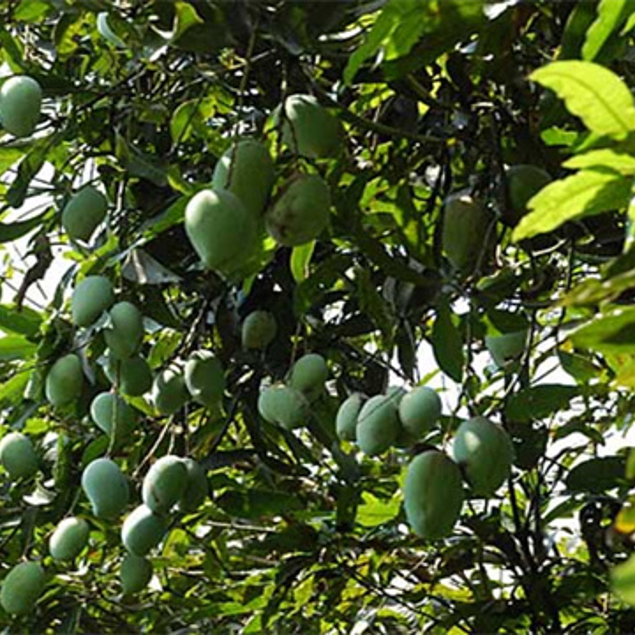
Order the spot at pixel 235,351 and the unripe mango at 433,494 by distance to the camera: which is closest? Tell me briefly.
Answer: Looks like the unripe mango at 433,494.
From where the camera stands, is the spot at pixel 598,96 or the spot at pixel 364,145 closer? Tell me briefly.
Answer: I'd say the spot at pixel 598,96.
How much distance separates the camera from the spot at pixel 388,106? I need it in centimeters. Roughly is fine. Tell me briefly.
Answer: About 270 cm.
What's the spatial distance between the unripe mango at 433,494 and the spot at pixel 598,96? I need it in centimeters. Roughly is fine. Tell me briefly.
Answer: Approximately 68 cm.
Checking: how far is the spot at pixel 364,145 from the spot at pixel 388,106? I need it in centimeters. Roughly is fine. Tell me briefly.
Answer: My estimate is 13 cm.
